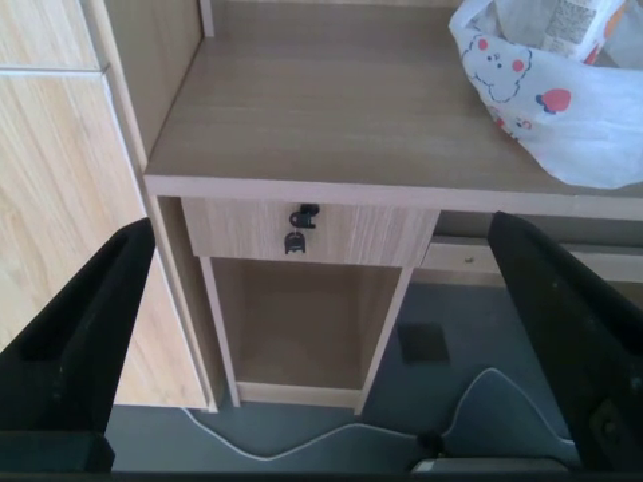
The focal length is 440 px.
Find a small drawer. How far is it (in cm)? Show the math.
Position in the image: (363, 234)
Opposite edges: (188, 227), (429, 238)
Size in the image = √((429 − 188)² + (238 − 227)²) = 241 px
Physical size ≈ 29.0 cm
Distance from the camera = focal length × physical size / size in the image = 440 × 29.0 / 241 = 52.9 cm
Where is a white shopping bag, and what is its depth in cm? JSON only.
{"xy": [595, 118], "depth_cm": 40.9}
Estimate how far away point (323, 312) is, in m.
1.018
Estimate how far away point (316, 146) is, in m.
0.492
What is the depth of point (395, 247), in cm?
53.5
